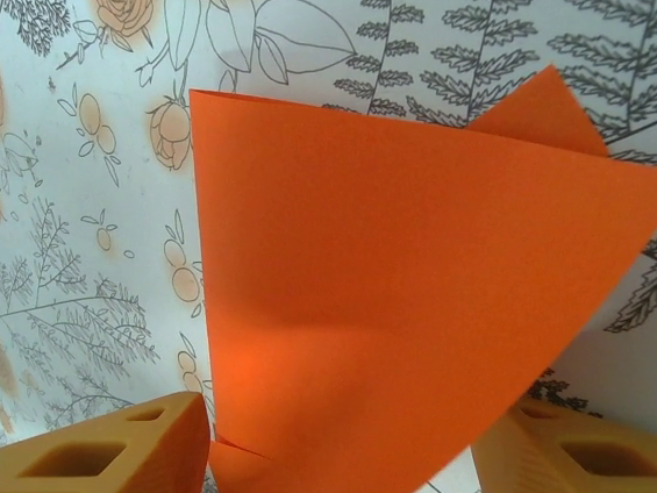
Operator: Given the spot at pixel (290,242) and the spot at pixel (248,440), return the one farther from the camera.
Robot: The spot at pixel (248,440).
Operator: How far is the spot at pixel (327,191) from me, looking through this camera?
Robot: 9 cm.
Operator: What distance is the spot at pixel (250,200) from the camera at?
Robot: 10 cm.
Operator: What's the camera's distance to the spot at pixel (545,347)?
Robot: 8 cm.
